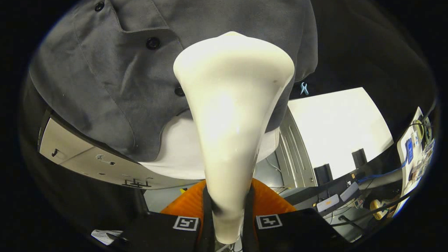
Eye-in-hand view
Need depth of the grey shirt at (x=188, y=32) from the camera.
10.2 cm
the depth at the white garment at (x=176, y=152)?
26.5 cm
Hey, which is nearer the camera, pixel (x=275, y=222) or pixel (x=224, y=25)?
pixel (x=275, y=222)
Say the depth of pixel (x=208, y=192).
11.2 cm
Depth estimate for the dark buttons at (x=153, y=43), please.
10.1 cm
camera to the white panel at (x=334, y=130) distance pls
44.8 cm
